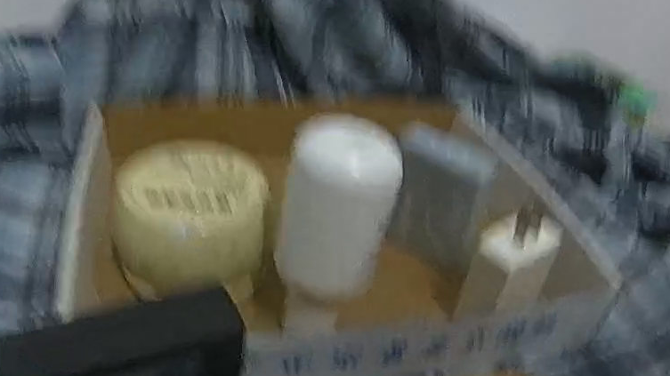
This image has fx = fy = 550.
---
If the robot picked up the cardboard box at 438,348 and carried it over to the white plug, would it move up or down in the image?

Up.

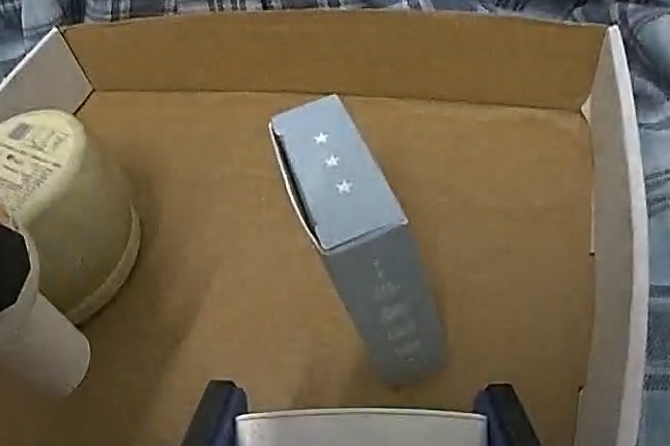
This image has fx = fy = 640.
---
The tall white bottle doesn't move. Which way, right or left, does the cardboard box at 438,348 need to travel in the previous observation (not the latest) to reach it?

Left.

